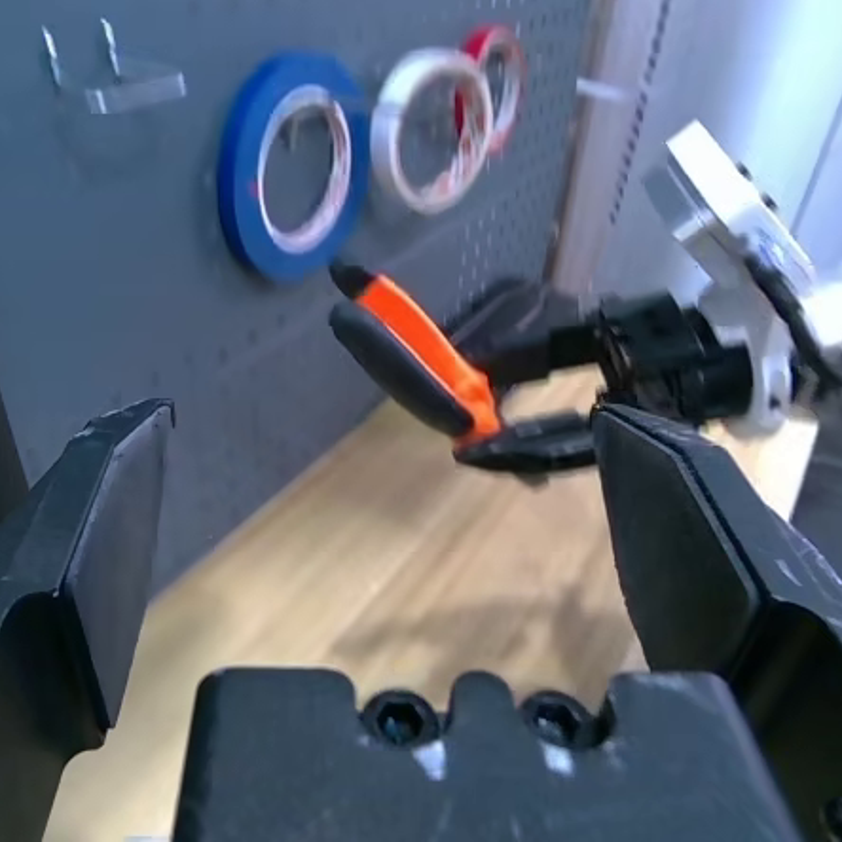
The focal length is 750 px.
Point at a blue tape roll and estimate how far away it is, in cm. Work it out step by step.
Position in the image: (292, 82)
Opposite edges: (292, 54), (292, 279)
Span in pixels = 279 - 54 = 225 px
Physical span: about 11.4 cm
Depth = focal length * physical span / span in pixels = 750 * 11.4 / 225 = 38.0 cm
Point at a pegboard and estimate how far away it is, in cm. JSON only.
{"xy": [116, 300], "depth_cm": 33.3}
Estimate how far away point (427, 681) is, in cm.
39.4
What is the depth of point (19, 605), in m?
0.077
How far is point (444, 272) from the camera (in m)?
0.612
